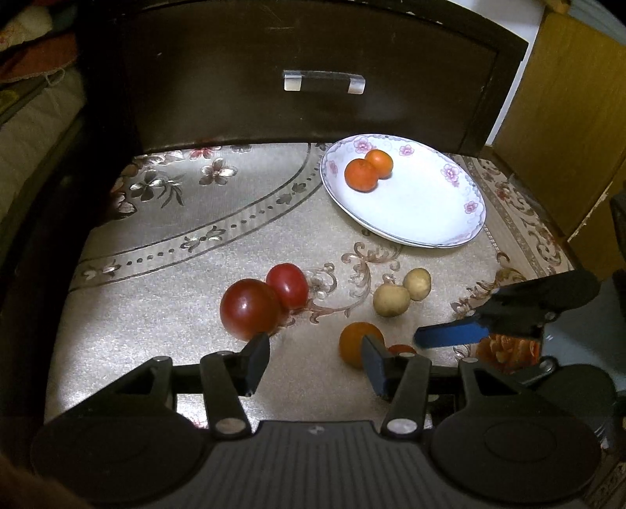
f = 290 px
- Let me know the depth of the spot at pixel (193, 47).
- 212 millimetres
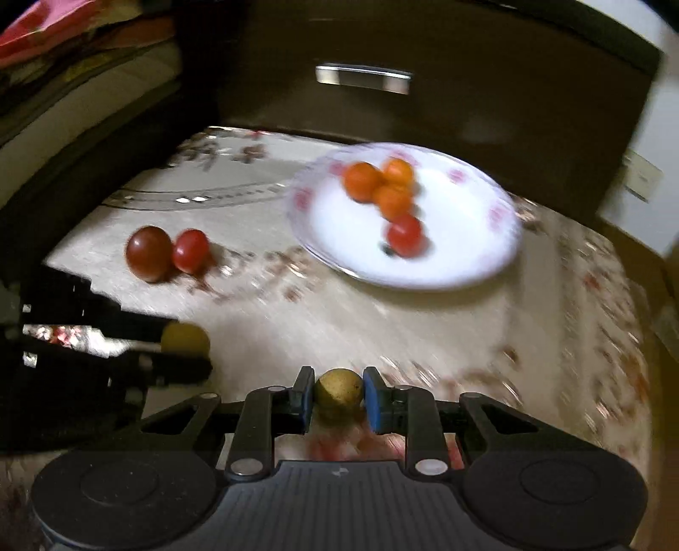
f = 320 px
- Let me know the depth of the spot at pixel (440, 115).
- 256 millimetres
